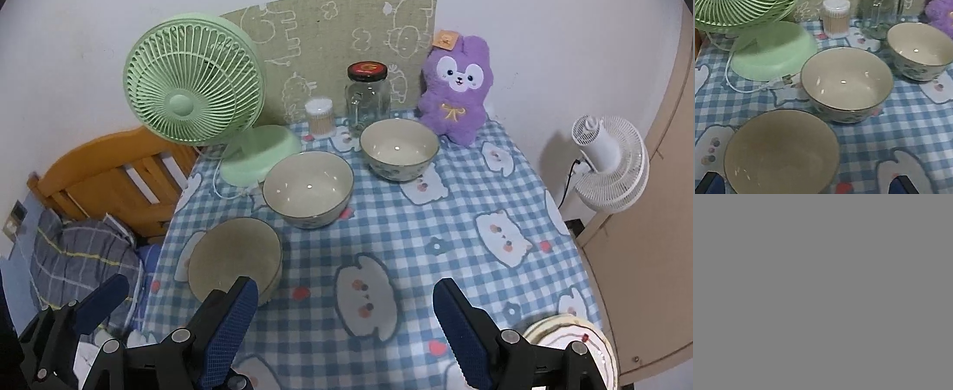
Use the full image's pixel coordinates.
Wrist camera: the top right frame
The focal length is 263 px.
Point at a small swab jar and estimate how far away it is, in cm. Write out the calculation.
Pixel: (836, 17)
Edges: (820, 17), (850, 17)
Size in the image = 850 − 820 = 30 px
True size ≈ 5.8 cm
Depth = focal length × true size / size in the image = 263 × 5.8 / 30 = 50.8 cm
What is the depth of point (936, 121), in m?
0.374
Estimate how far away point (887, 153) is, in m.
0.346
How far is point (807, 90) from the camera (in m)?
0.344
